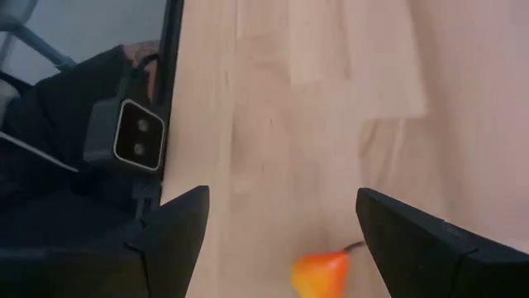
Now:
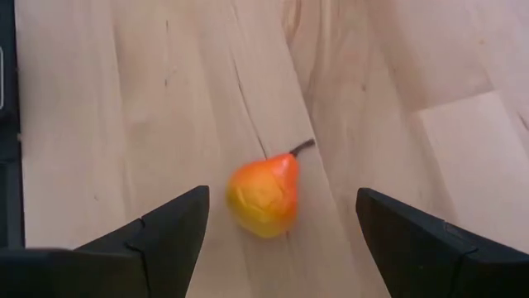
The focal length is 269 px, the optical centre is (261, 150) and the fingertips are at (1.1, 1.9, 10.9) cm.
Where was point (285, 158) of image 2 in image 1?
[339, 257]
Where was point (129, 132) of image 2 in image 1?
[231, 200]
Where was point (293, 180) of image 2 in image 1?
[342, 278]
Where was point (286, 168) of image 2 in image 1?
[337, 267]
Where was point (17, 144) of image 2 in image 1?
[159, 189]
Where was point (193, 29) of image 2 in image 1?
[290, 130]
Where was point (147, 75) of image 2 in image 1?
[250, 159]
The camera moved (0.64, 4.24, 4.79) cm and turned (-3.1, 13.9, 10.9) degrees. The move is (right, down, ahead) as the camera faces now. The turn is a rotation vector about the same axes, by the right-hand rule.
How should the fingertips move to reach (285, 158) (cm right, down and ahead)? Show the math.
Match in image 1: (339, 257)
Lens distortion: small
Without the rotation = (339, 257) rotated by (3.1, -13.9, -10.9) degrees = (287, 227)
Parallax in y = 227 − 158 = 69 px
Pixels from centre = 227 − 150 = 77 px
Depth = (focal length × move down − pixels from centre × move ahead) ÷ parallax = (269 × 4.24 − 77 × 4.79) ÷ 69 = (1140.56 − 368.83) ÷ 69 = 771.73 ÷ 69 = 11.2 cm
Right of the camera = (x − centre x) × depth ÷ focal length = (285 − 261) × 11.2 ÷ 269 = 1.0 cm
Down from the camera = (y − centre y) × depth ÷ focal length = (158 − 150) × 11.2 ÷ 269 = 0.3 cm
Offset = (right, down, depth) − fingertips = (1.0, 0.3, 11.2) − (1.1, 1.9, 10.9) = (-0.1, -1.6, 0.3) cm
Is that point where the fingertips would close? maybe
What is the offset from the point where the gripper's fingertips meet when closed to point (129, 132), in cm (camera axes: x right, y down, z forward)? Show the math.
Match in image 1: (231, 200)
Lens distortion: small
Without the rotation = (231, 200) rotated by (3.1, -13.9, -10.9) degrees = (172, 199)
Parallax in y = 199 − 132 = 67 px
Pixels from centre = 199 − 150 = 49 px
Depth = (focal length × move down − pixels from centre × move ahead) ÷ parallax = (269 × 4.24 − 49 × 4.79) ÷ 67 = (1140.56 − 234.71) ÷ 67 = 905.85 ÷ 67 = 13.5 cm
Right of the camera = (x − centre x) × depth ÷ focal length = (129 − 261) × 13.5 ÷ 269 = -6.6 cm
Down from the camera = (y − centre y) × depth ÷ focal length = (132 − 150) × 13.5 ÷ 269 = -0.9 cm
Offset = (right, down, depth) − fingertips = (-6.6, -0.9, 13.5) − (1.1, 1.9, 10.9) = (-7.7, -2.8, 2.6) cm
Is that point where the fingertips would close? no
